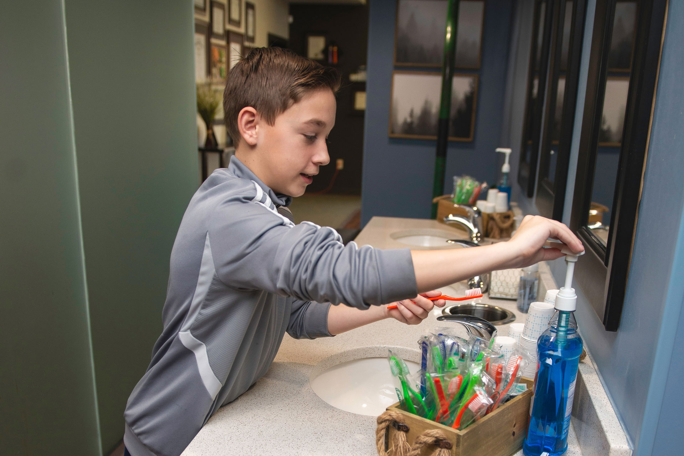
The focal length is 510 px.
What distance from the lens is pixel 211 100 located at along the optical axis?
4.44 m

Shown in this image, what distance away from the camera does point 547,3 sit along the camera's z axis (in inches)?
83.0

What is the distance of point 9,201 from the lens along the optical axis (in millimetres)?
1471

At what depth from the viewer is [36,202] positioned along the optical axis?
1563 mm

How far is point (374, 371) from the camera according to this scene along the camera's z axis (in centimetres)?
127

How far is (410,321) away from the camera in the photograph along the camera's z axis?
99cm

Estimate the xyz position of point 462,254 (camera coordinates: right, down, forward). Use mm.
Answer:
(170, 37, 721)

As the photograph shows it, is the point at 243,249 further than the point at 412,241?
No

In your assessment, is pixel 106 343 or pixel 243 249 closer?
pixel 243 249

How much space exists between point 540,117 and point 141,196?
165cm

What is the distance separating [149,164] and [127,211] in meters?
0.23

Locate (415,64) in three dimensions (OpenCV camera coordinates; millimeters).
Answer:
(533, -1190, 3719)

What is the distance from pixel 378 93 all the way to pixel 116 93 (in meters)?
2.36

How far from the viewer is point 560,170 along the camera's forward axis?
142cm

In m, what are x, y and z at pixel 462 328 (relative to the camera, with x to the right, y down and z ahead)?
(0.32, 0.27, 1.36)

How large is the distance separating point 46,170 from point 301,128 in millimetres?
1095

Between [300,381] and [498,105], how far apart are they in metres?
3.13

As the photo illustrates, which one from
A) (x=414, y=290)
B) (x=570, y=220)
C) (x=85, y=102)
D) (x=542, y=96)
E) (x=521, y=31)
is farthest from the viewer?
(x=521, y=31)

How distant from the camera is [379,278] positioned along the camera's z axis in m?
0.69

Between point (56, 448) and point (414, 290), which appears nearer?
point (414, 290)

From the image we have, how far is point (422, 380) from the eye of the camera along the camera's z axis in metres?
0.79

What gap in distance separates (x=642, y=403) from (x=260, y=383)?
68 centimetres

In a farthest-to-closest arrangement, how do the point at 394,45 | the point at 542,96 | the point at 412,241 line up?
the point at 394,45 → the point at 412,241 → the point at 542,96
